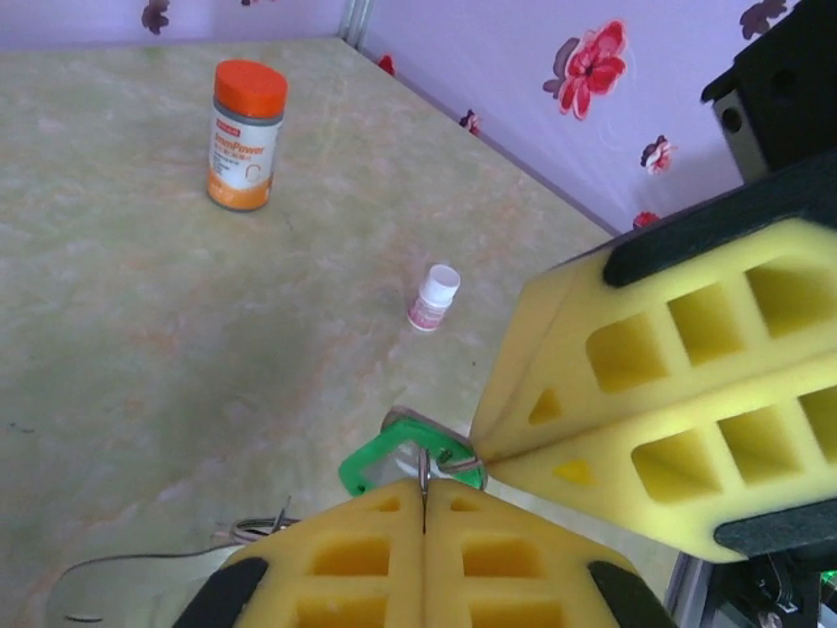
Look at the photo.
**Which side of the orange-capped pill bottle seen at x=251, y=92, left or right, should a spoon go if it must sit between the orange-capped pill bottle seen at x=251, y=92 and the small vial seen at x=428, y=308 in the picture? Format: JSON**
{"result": "right"}

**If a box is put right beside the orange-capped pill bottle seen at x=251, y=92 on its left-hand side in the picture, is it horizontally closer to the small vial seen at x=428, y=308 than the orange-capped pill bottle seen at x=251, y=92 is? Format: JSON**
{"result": "no"}

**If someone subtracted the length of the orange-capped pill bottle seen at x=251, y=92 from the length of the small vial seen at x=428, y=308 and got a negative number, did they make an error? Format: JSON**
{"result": "no"}

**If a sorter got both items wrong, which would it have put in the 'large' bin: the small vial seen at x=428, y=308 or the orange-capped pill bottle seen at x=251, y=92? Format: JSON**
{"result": "the small vial"}

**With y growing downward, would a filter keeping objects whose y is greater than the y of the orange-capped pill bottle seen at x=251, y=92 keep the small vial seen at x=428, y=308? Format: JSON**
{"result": "yes"}

